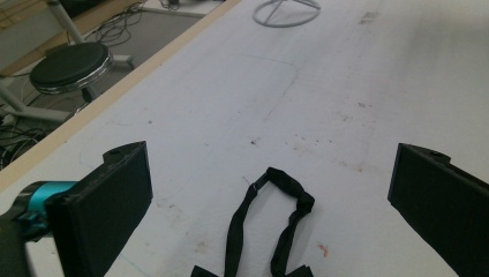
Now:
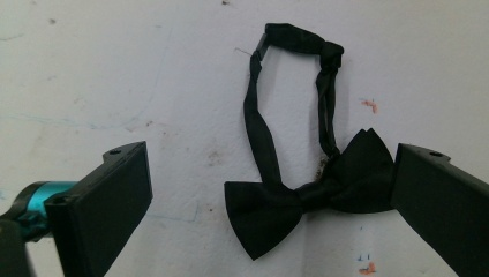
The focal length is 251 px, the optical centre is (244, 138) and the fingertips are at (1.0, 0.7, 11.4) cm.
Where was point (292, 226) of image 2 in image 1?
out of view
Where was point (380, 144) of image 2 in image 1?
out of view
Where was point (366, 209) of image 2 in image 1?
out of view
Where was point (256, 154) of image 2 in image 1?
[227, 254]
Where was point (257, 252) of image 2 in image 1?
out of view
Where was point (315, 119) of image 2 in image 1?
[276, 244]
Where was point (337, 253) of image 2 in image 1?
out of view
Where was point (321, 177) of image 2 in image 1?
out of view
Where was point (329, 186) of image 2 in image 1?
out of view
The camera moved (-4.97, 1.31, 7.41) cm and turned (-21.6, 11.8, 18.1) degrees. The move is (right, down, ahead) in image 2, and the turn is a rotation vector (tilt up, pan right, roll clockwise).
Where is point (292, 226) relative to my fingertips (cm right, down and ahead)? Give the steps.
Match in image 1: out of view, so can't triangulate
Depth ≈ 14.0 cm
Right of the camera = (x - centre x) × depth / focal length = (292 - 244) × 14.0 / 251 = 2.7 cm
Down from the camera = (y - centre y) × depth / focal length = (226 - 138) × 14.0 / 251 = 4.9 cm
From the fingertips = (right, down, depth) - fingertips = (2.7, 4.9, 14.0) - (1.0, 0.7, 11.4) = (1.7, 4.2, 2.6) cm
Between the fingers? no
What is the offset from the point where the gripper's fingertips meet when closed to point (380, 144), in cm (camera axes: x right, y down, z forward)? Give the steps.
Match in image 1: out of view, so can't triangulate
Depth ≈ 14.4 cm
Right of the camera = (x - centre x) × depth / focal length = (380 - 244) × 14.4 / 251 = 7.8 cm
Down from the camera = (y - centre y) × depth / focal length = (144 - 138) × 14.4 / 251 = 0.3 cm
From the fingertips = (right, down, depth) - fingertips = (7.8, 0.3, 14.4) - (1.0, 0.7, 11.4) = (6.8, -0.4, 3.0) cm
Between the fingers? no
